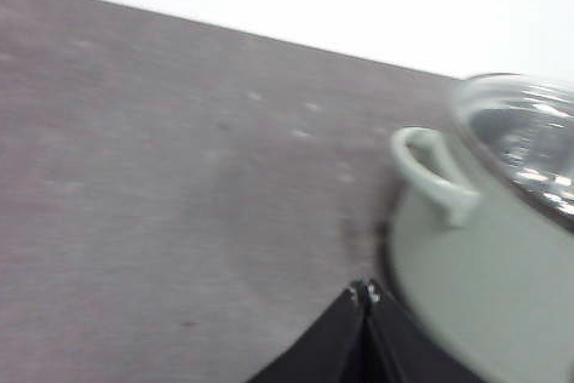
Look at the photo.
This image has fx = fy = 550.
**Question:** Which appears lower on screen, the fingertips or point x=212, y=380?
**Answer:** point x=212, y=380

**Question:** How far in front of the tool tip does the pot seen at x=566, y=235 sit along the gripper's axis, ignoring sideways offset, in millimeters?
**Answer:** 137 mm

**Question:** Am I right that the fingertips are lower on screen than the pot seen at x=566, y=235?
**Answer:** yes

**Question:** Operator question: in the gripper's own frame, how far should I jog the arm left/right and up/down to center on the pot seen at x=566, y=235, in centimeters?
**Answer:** 10.2 cm right, 4.8 cm down

